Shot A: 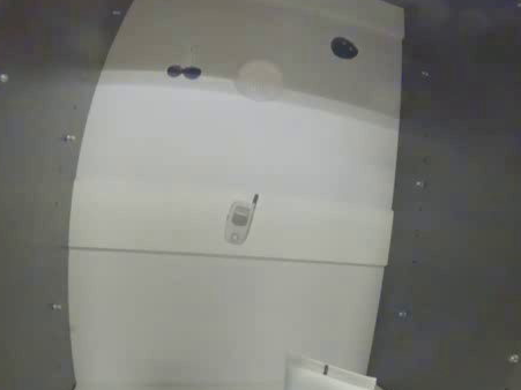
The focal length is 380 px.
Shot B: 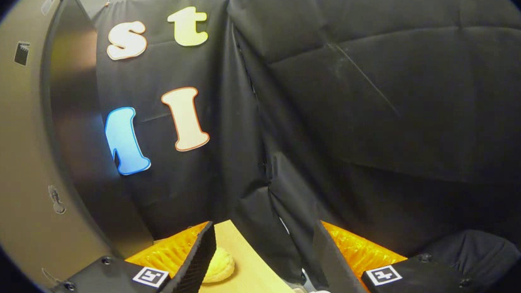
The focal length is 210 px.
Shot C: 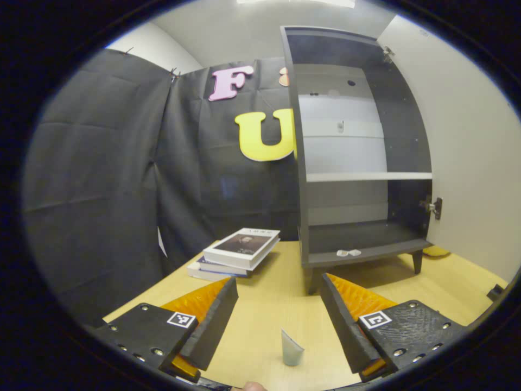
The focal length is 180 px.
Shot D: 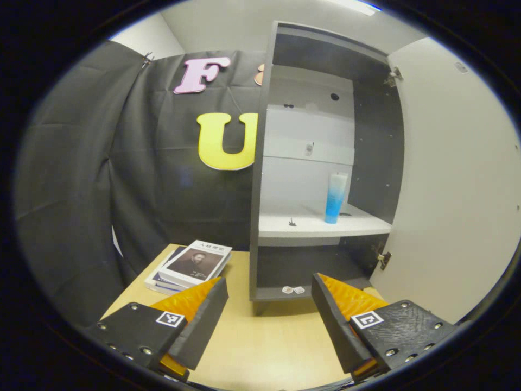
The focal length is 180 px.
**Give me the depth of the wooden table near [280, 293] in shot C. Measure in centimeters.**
About 39.5 cm.

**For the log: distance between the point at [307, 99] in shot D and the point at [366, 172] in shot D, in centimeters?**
About 36.5 cm.

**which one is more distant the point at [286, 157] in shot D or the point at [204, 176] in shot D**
The point at [204, 176] in shot D is deeper.

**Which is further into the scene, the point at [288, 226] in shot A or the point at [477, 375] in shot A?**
The point at [288, 226] in shot A is deeper.

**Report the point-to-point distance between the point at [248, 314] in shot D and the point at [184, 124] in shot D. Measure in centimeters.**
Looks like 92.5 cm.

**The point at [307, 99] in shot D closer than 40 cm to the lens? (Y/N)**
N

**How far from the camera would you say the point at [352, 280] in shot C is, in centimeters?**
Maybe 38.5 cm.

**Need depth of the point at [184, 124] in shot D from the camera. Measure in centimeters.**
Roughly 72.3 cm.

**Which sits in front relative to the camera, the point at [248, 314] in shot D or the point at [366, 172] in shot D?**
The point at [248, 314] in shot D.

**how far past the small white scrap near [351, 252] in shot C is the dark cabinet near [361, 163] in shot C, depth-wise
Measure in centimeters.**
The dark cabinet near [361, 163] in shot C is farther by 21.5 cm.

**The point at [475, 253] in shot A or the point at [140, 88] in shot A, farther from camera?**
The point at [140, 88] in shot A is more distant.

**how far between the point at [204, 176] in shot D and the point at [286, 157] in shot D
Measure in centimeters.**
39.1 cm

